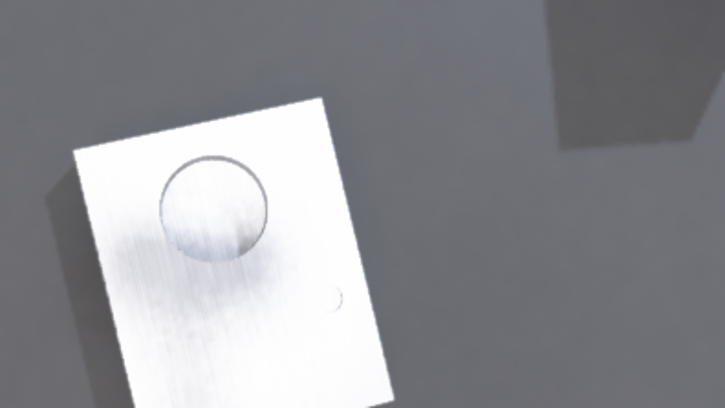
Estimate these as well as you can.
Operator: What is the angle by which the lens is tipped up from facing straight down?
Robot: Around 13°.
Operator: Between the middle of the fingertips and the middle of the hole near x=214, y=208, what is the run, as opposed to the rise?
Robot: Around 0.097 m.
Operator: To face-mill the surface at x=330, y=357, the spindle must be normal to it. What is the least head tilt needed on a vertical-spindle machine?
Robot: Around 0°.
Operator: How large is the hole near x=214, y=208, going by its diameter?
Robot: Around 0.032 m.
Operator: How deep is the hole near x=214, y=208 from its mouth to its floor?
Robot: Around 0.013 m.
